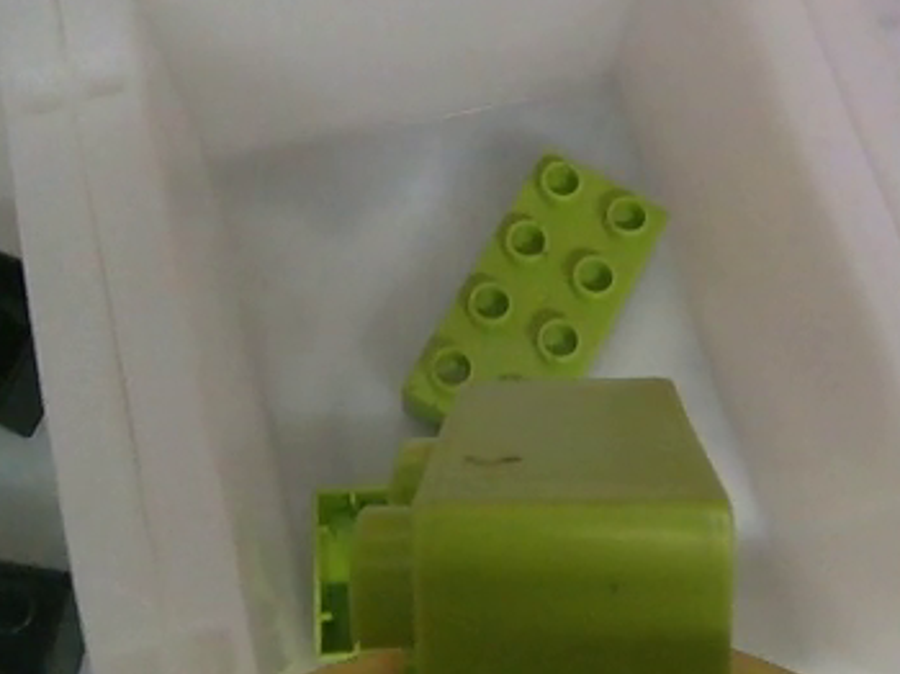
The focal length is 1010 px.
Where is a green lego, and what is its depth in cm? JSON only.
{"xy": [541, 297], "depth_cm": 21.0}
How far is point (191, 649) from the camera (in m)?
0.132
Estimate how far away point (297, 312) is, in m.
0.225
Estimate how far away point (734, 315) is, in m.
0.212
